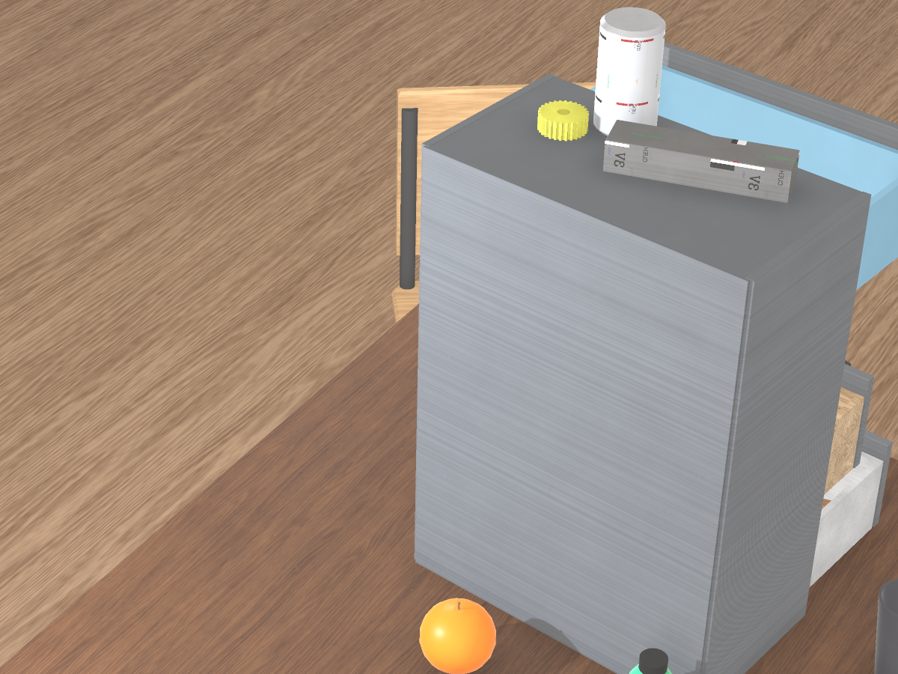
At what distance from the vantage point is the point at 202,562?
7.821 ft

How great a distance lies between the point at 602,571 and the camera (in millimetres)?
2188

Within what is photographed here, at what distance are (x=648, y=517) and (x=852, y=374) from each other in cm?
32.3

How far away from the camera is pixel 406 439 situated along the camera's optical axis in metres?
2.59

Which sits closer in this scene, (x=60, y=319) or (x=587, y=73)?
(x=60, y=319)

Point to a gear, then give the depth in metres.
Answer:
(563,120), 2.101 metres

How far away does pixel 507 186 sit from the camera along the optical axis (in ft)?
6.68

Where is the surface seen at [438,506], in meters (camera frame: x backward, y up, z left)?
(-2.321, -0.192, 0.011)

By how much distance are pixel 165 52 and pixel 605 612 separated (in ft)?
11.85

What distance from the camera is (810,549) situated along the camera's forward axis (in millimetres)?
2266

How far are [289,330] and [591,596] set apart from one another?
2279 mm

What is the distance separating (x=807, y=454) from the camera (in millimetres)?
2152

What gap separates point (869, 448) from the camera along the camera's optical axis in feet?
7.88

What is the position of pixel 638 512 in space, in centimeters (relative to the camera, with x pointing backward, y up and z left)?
(-211.3, -18.1, -19.5)

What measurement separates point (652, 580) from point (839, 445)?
282 mm

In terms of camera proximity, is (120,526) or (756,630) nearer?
(756,630)

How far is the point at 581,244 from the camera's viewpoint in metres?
2.00

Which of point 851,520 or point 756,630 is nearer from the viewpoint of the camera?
point 756,630
